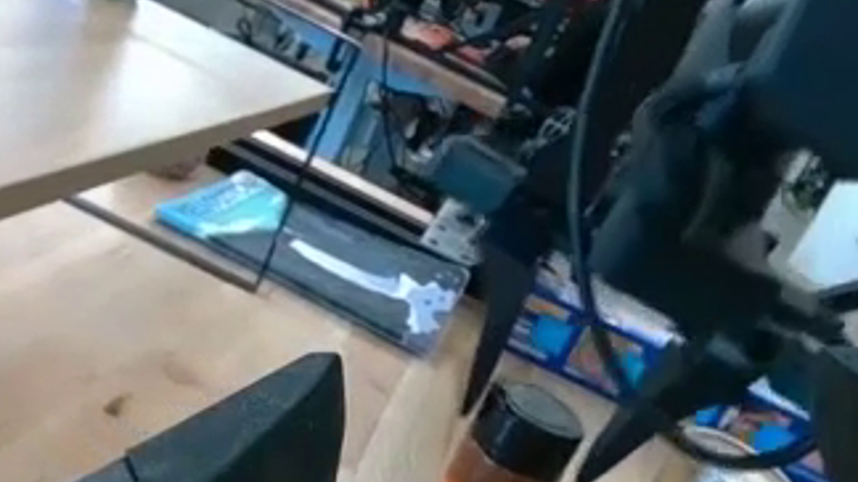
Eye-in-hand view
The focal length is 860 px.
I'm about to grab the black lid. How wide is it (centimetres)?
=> 4.1cm
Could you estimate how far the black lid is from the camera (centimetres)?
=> 34.7cm
